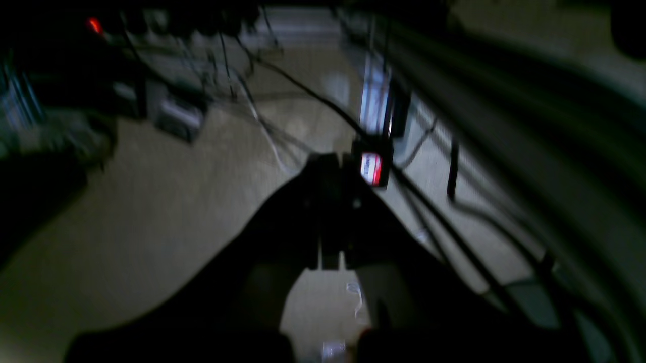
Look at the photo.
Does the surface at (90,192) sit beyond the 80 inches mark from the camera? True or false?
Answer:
false
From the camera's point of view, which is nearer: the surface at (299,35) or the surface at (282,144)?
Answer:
surface at (299,35)
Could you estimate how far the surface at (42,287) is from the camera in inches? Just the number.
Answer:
42.8
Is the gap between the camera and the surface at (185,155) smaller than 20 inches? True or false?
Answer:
false
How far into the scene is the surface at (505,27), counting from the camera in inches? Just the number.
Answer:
27.4
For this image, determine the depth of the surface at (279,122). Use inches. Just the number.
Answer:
28.9
